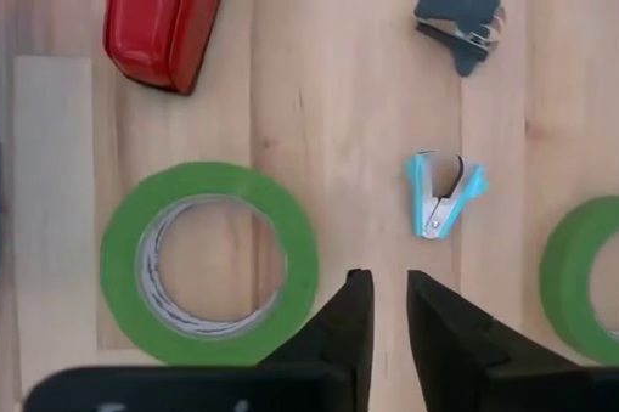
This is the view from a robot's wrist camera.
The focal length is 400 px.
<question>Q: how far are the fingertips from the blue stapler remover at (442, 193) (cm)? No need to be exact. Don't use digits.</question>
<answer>Seventeen centimetres.</answer>
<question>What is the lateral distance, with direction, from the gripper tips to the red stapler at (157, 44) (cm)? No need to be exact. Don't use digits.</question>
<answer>Left eleven centimetres.</answer>
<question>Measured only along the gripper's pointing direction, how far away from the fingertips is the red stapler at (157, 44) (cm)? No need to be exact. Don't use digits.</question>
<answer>Twelve centimetres.</answer>
